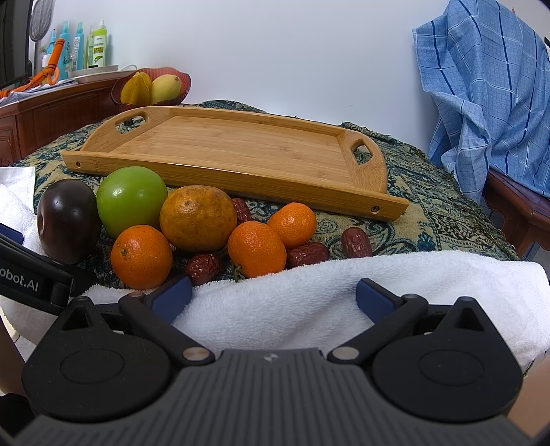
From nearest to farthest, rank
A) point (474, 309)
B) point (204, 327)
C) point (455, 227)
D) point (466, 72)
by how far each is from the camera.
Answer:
point (474, 309) < point (204, 327) < point (455, 227) < point (466, 72)

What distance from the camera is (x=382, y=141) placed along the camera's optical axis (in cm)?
57.8

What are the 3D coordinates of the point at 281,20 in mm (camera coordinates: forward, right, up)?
(595, 25, 594)

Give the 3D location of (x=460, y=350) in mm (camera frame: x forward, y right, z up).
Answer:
(48, 50, -35)

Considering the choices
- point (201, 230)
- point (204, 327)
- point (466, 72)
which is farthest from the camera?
point (466, 72)

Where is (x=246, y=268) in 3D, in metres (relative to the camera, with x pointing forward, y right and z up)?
(0.154, -0.016, -0.030)

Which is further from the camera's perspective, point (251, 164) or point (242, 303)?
point (251, 164)

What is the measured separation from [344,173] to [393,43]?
0.629 m

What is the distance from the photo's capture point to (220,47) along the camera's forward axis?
0.658 metres

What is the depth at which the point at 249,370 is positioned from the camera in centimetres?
5.1

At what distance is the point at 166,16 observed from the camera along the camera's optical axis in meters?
0.602

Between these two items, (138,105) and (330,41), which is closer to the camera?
(138,105)

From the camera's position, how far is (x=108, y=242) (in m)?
0.173

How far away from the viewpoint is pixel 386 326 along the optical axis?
68 millimetres

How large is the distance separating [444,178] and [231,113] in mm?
430

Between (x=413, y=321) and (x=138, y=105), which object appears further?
(x=138, y=105)

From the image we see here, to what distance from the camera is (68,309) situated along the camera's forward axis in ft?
0.223

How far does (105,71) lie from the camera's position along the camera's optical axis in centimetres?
51.5

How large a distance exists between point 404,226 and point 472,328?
177 mm

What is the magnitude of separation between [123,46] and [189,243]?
962 mm

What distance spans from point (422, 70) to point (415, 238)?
2.087 feet

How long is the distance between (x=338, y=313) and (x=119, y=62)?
1.042 metres

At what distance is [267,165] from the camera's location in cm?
27.5
